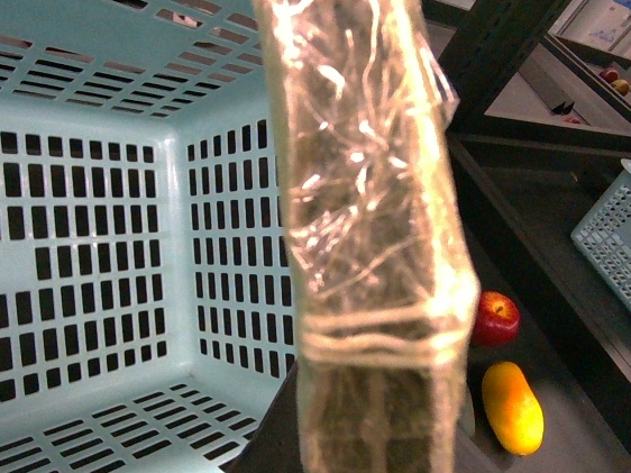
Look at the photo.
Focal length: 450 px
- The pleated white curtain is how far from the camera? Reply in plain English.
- I can't answer that: there isn't a pleated white curtain in the photo.
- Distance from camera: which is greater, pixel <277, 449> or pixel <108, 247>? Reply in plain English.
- Farther: pixel <108, 247>
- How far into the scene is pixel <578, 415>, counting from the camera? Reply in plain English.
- The depth is 67.8 centimetres.
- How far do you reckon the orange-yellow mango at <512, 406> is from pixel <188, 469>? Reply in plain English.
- Roughly 48.7 centimetres.
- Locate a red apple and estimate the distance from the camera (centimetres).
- <494, 319>, 65.7 centimetres
